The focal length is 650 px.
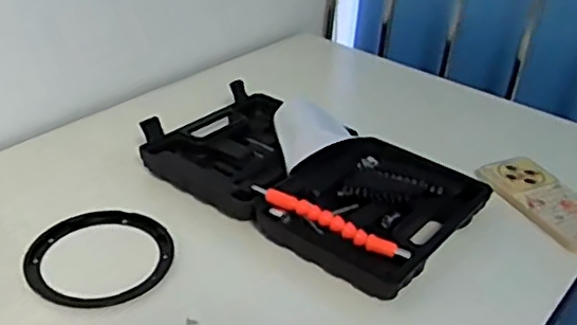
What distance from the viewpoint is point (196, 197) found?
2.348 feet

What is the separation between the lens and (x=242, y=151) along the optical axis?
76.9 cm

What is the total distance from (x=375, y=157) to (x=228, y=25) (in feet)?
2.174

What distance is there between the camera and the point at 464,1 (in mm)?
1156

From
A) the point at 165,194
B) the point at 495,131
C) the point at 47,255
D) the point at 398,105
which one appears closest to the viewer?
the point at 47,255

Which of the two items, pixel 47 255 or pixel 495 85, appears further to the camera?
pixel 495 85

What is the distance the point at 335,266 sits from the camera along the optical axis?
0.610 meters

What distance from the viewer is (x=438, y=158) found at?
1.202 m

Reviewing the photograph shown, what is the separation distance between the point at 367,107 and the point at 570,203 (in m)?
0.558

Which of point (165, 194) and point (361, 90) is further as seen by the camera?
point (361, 90)

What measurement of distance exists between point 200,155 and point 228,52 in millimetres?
653

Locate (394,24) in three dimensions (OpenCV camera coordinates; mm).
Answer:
(202, -262, 1245)

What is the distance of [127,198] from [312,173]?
210mm

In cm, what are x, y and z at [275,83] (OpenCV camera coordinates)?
(-2.5, -14.9, 123.2)

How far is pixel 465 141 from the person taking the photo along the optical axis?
1116mm

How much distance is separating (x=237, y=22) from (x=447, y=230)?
2.529 feet

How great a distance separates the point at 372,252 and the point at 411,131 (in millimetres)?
614

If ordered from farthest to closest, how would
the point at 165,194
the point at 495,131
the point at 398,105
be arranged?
the point at 398,105, the point at 495,131, the point at 165,194

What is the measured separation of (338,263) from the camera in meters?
0.605

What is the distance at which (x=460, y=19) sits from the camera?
119.0 centimetres

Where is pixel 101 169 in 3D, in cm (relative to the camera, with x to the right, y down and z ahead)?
(-22.1, 0.9, 77.5)

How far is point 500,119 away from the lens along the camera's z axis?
1.019m

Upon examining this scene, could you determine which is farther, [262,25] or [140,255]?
[262,25]
